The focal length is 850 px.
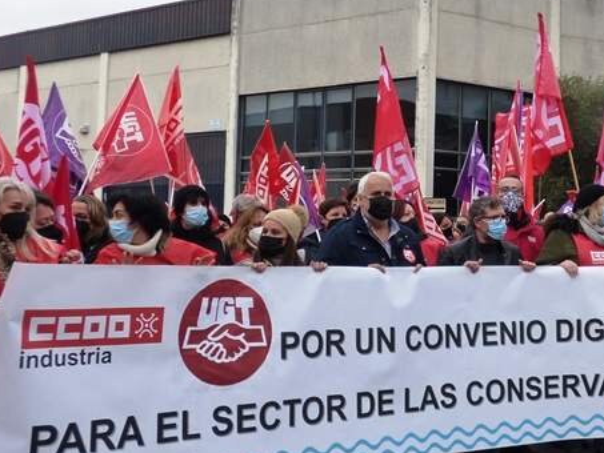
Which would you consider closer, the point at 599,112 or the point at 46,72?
the point at 599,112

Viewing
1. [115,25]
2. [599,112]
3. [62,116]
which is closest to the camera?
[62,116]

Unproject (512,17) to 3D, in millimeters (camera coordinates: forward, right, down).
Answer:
(29775, 7489, -7451)

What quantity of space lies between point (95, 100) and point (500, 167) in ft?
103

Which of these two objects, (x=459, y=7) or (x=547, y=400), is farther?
(x=459, y=7)

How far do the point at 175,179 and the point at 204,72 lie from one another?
85.2 ft

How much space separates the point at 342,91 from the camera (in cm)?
3079

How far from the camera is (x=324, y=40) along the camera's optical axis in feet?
102

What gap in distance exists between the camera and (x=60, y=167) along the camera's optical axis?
20.4 feet

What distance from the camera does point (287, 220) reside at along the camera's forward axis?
5.01 metres

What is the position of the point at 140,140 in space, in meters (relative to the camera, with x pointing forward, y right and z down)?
(9.18, -1.66, -0.90)

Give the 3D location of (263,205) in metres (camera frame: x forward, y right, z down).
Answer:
(5.90, -0.26, -0.14)

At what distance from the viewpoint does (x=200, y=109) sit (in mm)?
35490

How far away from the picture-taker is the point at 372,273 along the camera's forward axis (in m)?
4.92

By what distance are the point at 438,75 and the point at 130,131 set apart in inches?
812

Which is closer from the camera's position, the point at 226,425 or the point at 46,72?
the point at 226,425

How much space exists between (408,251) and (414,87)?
23813 mm

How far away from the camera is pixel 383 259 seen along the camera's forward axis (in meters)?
5.29

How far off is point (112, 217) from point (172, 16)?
33.9 metres

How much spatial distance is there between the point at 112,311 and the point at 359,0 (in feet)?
89.1

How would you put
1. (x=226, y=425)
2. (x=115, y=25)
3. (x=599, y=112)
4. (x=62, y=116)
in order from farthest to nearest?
(x=115, y=25), (x=599, y=112), (x=62, y=116), (x=226, y=425)

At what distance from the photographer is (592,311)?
5.27m

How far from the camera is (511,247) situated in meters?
5.52
